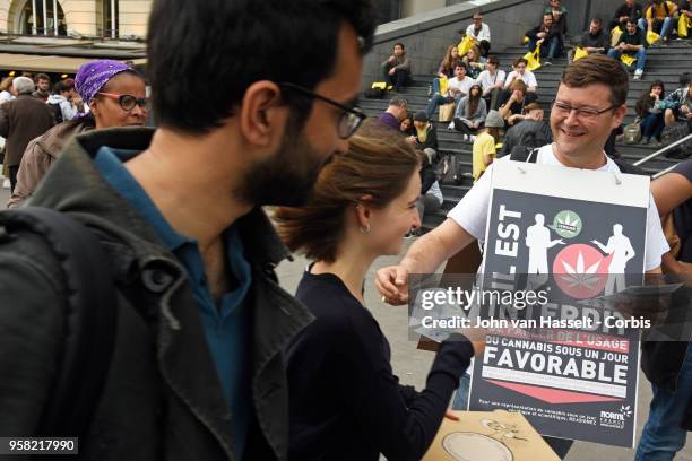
Do you know how wide the person in white top at (569, 149) is (m)? Leave out the unit.

0.44

Depth to the man's blue shirt, please. Use m. Leave out the unit.

1.60

Which of the purple head scarf and the black-framed glasses at (347, 113) is the camera farther from?

purple head scarf

